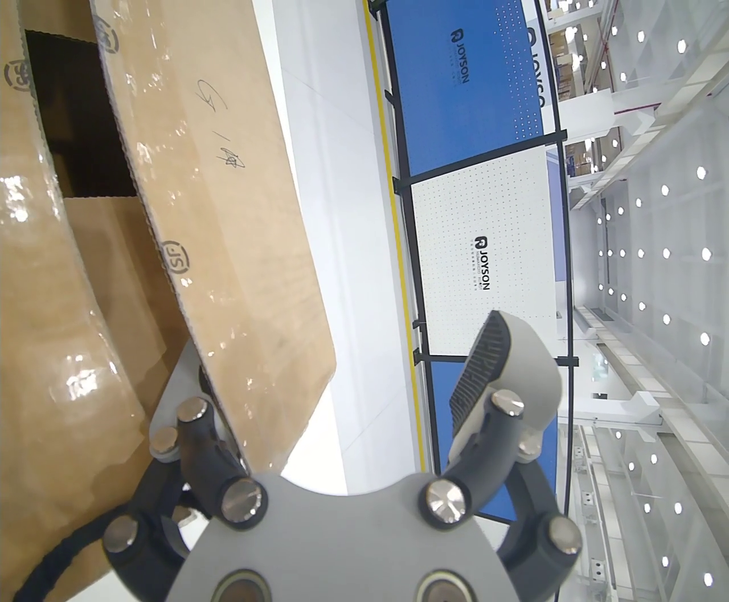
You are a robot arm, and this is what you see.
The vector from the surface at (371,226) to the surface at (412,429) has a length of 168 cm.
The distance from the camera to the surface at (405,446) is 220 cm.
A string stretched from the surface at (323,13) to the surface at (303,51) would measure 45 cm.
Of the surface at (412,429) and the surface at (244,350), the shallower in depth is the surface at (244,350).
The straight-line distance between the surface at (74,419) and the surface at (244,350) is 5 cm.
